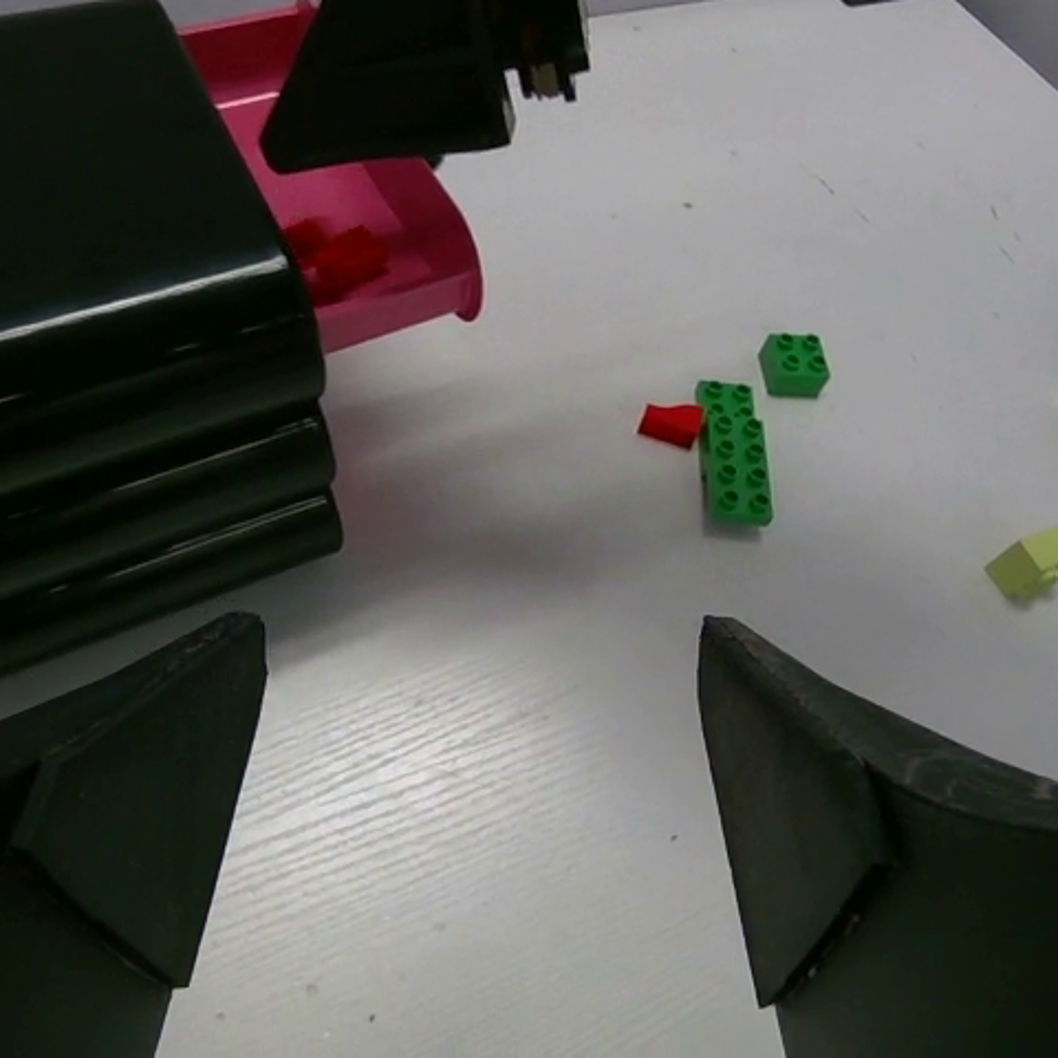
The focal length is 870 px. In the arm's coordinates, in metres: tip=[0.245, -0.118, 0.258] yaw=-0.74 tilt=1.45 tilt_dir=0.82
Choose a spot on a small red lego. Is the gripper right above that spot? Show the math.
Small red lego: at (673, 424)
Spot straight below the gripper: (420, 893)
Error right in the picture ≈ 0.123 m
Error up in the picture ≈ 0.242 m
Picture right, in the arm's axes = (cos(yaw), sin(yaw)) = (cos(-0.74), sin(-0.74)) = (0.738, -0.674)
Picture up, in the arm's axes = (-sin(yaw), cos(yaw)) = (0.674, 0.738)
Move = error right · picture right + error up · picture up = 0.123 · (0.738, -0.674) + 0.242 · (0.674, 0.738) = (0.254, 0.096) m
Target = tip + move = (0.245, -0.118) + (0.254, 0.096) = (0.499, -0.022) m
Distance to move = √(0.254² + 0.096²) = 0.272 m
Lined up (within 0.02 m)? 0.272 ≥ 0.02, so no
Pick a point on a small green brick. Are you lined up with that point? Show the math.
Small green brick: at (792, 358)
Spot straight below the gripper: (420, 893)
Error right in the picture ≈ 0.195 m
Error up in the picture ≈ 0.292 m
Picture right, in the arm's axes = (cos(yaw), sin(yaw)) = (cos(-0.74), sin(-0.74)) = (0.738, -0.674)
Picture up, in the arm's axes = (-sin(yaw), cos(yaw)) = (0.674, 0.738)
Move = error right · picture right + error up · picture up = 0.195 · (0.738, -0.674) + 0.292 · (0.674, 0.738) = (0.341, 0.084) m
Target = tip + move = (0.245, -0.118) + (0.341, 0.084) = (0.586, -0.034) m
Distance to move = √(0.341² + 0.084²) = 0.351 m
Lined up (within 0.02 m)? 0.351 ≥ 0.02, so no
